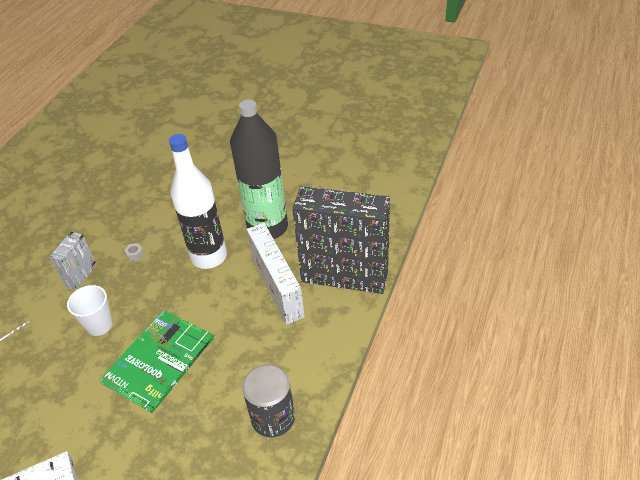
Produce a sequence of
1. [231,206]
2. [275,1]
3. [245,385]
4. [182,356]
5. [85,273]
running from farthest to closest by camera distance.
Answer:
[275,1]
[231,206]
[85,273]
[182,356]
[245,385]

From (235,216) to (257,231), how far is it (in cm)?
17.5

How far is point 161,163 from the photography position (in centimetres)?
157.7

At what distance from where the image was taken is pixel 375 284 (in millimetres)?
1259

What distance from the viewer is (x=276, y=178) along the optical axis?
128.7 centimetres

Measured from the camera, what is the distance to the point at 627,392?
2093 millimetres

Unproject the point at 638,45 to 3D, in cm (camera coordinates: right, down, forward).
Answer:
(162.7, -99.3, 340.5)

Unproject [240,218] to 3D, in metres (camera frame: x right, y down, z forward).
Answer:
(-0.171, -0.046, 1.437)

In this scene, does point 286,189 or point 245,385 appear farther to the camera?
point 286,189

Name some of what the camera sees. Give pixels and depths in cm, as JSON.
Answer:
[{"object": "nut", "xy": [133, 249], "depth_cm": 138.4}, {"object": "book", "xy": [156, 360], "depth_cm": 119.0}]

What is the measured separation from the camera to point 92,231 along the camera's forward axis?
143.6 cm

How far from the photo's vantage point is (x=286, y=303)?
1.196 metres

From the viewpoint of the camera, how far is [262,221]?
1.346 meters

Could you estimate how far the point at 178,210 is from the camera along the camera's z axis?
123.6 centimetres

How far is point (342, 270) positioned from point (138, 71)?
3.178ft

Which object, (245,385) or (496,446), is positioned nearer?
(245,385)

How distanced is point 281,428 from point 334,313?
0.260m

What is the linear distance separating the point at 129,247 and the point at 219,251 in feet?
0.647
